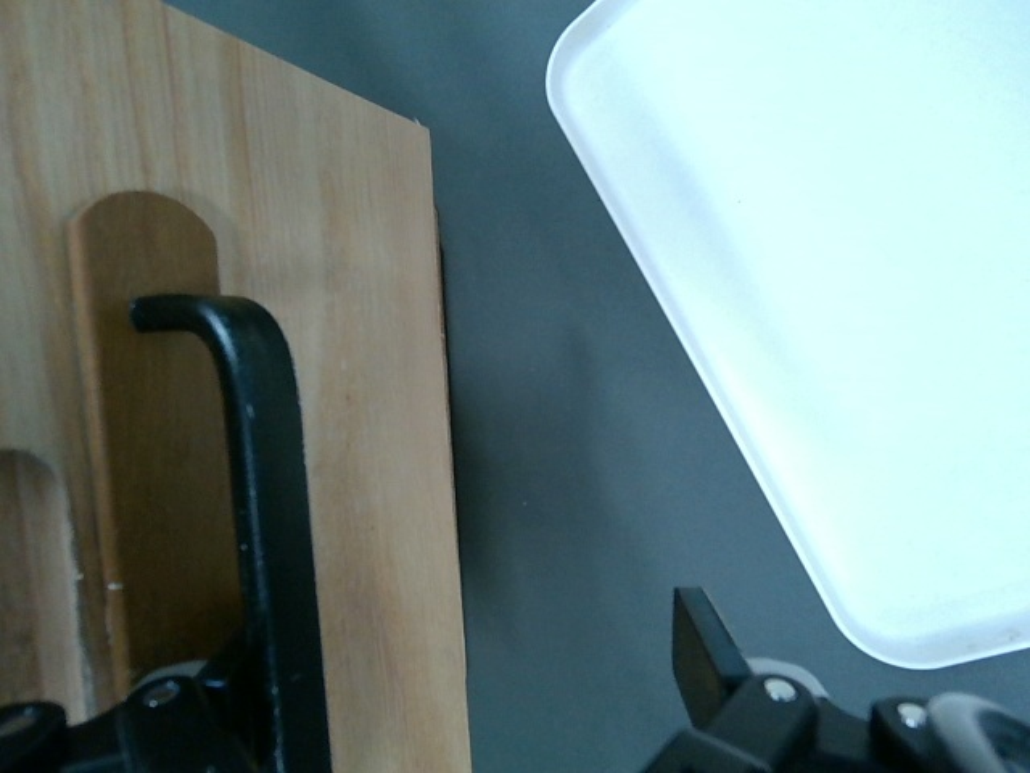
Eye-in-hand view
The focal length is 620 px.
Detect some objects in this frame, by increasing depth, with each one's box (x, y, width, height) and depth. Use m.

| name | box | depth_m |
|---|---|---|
| black metal handle | [130, 295, 202, 478] | 0.114 |
| wooden board | [0, 451, 82, 254] | 0.125 |
| wooden board | [69, 192, 174, 502] | 0.135 |
| wooden board | [0, 0, 470, 771] | 0.179 |
| white plastic tray | [547, 0, 483, 668] | 0.306 |

